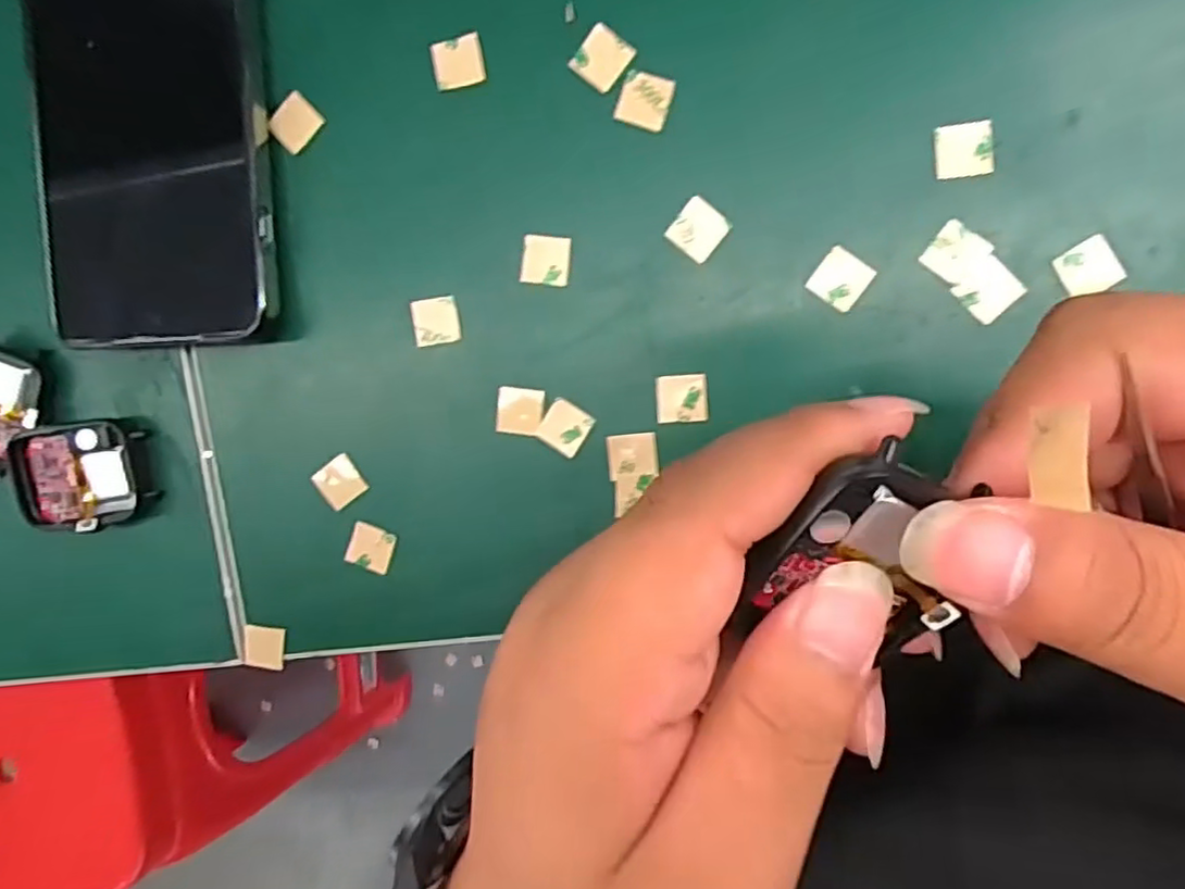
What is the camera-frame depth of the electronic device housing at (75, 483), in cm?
25.5
